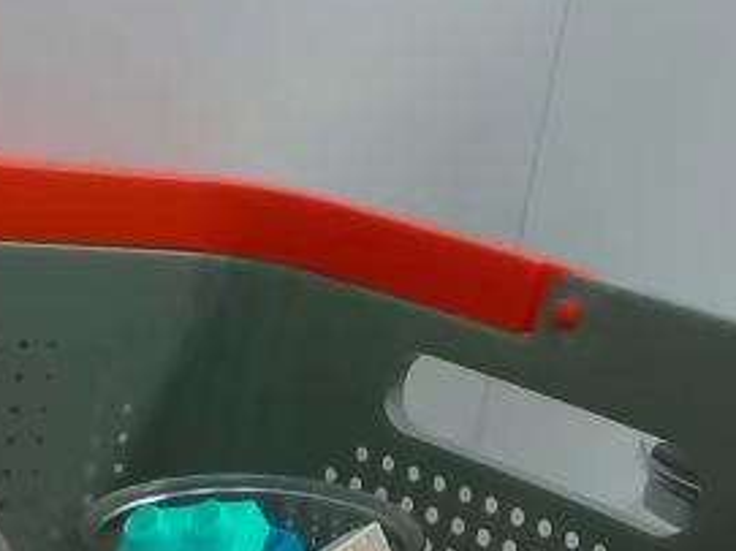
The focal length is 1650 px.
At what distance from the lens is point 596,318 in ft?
1.553

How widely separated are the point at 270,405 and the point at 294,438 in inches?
0.53

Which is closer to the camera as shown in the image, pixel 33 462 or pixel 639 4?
pixel 33 462

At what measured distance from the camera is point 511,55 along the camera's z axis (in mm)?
660

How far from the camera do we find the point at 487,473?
49.5cm

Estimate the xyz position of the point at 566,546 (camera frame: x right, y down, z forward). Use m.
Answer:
(0.057, 0.078, 0.474)

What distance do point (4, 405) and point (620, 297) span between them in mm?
186

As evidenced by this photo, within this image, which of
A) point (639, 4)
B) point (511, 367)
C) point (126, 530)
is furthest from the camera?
point (639, 4)

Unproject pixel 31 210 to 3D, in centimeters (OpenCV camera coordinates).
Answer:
(-10.0, -1.9, 49.2)

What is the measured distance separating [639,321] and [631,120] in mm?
283

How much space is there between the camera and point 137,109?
532mm

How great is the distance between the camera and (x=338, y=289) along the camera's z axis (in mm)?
530

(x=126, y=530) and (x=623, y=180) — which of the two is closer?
(x=126, y=530)

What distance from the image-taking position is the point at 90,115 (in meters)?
0.520

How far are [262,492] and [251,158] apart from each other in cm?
20.8

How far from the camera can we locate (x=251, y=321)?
21.21 inches

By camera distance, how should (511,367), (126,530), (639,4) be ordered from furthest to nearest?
(639,4), (511,367), (126,530)

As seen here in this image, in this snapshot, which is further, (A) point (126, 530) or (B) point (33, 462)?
(B) point (33, 462)

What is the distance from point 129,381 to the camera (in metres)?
0.524

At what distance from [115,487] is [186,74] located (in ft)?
0.448

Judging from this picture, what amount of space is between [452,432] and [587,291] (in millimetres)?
238

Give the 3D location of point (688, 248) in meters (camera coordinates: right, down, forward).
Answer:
(0.152, -0.013, 0.792)

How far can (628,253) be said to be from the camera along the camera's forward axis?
759 mm
